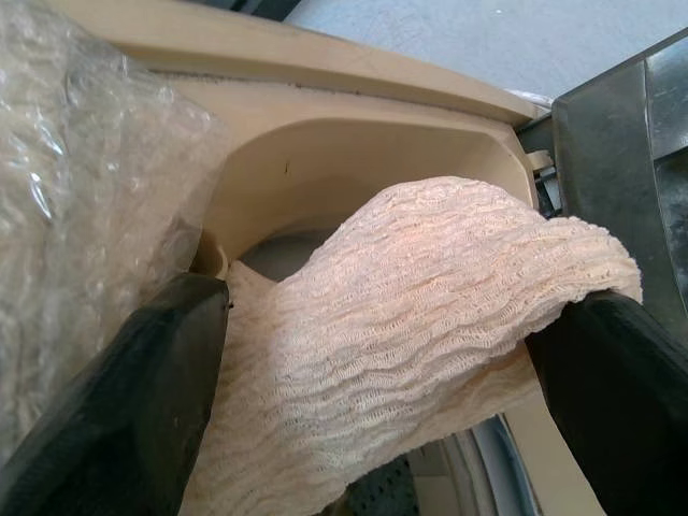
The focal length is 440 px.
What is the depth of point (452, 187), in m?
0.11
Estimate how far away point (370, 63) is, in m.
0.17
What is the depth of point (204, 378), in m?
0.08
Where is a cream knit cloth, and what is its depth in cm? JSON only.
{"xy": [431, 323], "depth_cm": 8.2}
